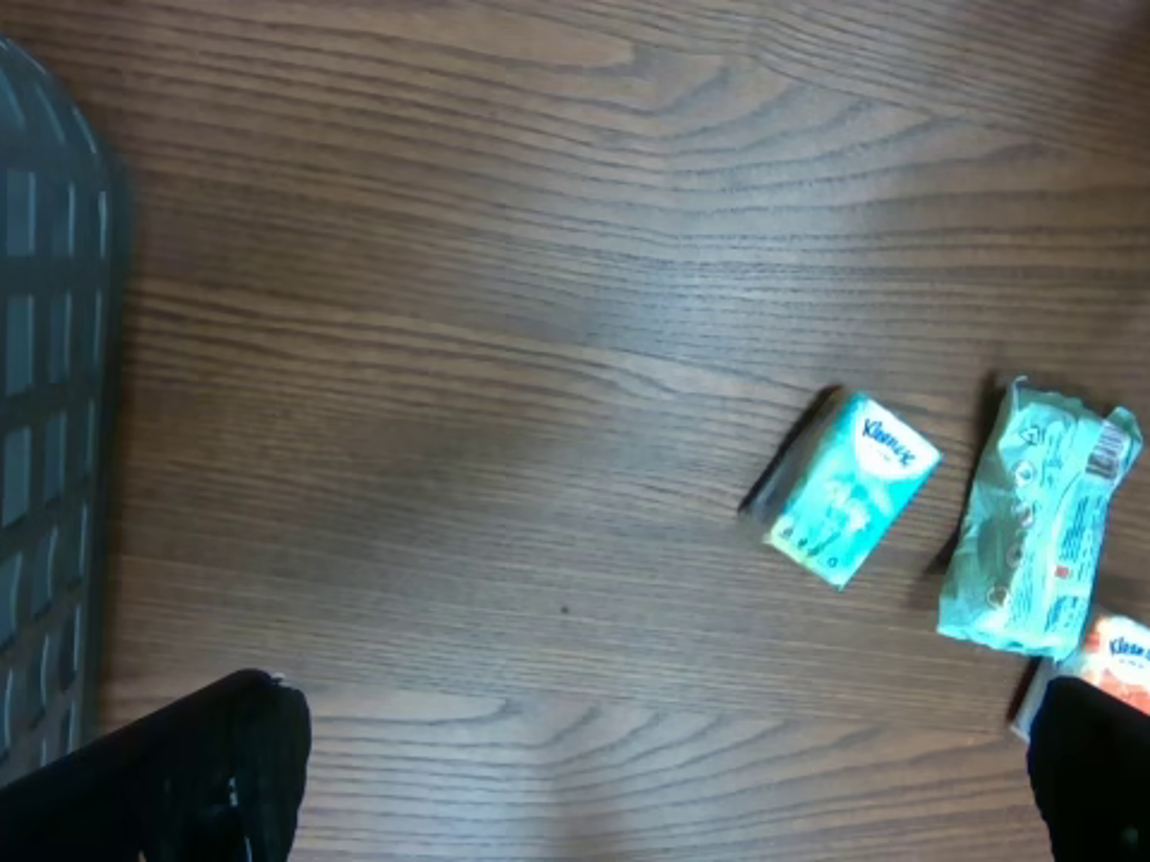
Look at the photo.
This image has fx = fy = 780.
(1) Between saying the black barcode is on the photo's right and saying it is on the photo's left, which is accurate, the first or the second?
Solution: the first
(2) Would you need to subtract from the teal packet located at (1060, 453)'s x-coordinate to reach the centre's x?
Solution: yes
